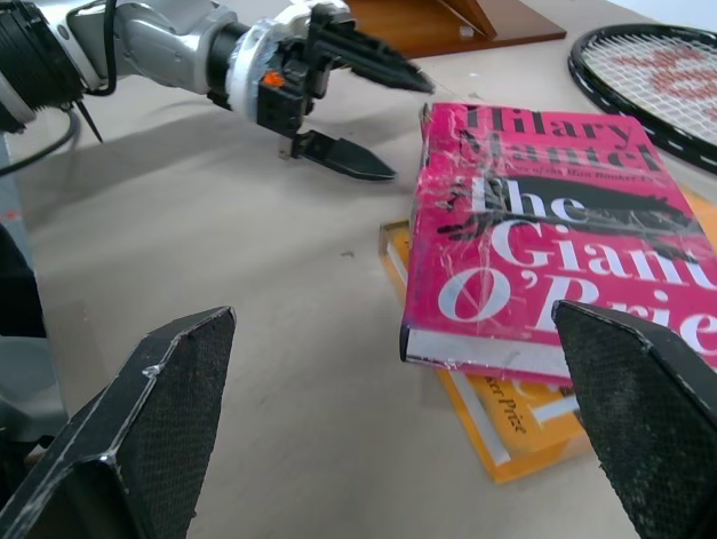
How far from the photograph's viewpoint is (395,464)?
0.699 ft

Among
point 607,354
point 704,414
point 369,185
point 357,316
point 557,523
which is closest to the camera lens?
point 704,414

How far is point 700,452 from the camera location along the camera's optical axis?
0.199 feet

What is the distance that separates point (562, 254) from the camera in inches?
9.21

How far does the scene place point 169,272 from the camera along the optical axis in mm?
279

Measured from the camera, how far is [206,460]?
0.08 m

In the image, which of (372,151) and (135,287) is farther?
(372,151)

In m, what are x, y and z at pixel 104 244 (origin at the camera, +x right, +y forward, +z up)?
(-0.167, 0.292, 0.016)

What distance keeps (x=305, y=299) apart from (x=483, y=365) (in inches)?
4.42

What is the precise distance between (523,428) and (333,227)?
17.4 cm

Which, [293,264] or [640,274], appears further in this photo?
[293,264]

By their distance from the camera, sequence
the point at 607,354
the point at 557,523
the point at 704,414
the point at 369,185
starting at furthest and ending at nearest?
the point at 369,185, the point at 557,523, the point at 607,354, the point at 704,414

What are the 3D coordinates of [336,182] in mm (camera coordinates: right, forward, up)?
(-16, 343, 65)

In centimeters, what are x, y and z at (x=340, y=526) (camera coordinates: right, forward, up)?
(-0.8, 19.3, -11.1)

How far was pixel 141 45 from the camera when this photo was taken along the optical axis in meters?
0.29

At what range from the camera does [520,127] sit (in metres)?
0.33

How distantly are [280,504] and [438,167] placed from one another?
8.29 inches

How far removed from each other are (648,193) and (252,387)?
259mm

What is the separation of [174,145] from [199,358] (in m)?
0.33

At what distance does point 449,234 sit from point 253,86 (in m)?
0.16

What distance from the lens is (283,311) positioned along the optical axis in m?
0.27

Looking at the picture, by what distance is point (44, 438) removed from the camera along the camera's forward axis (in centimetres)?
38.8

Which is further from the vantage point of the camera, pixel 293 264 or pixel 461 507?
pixel 293 264
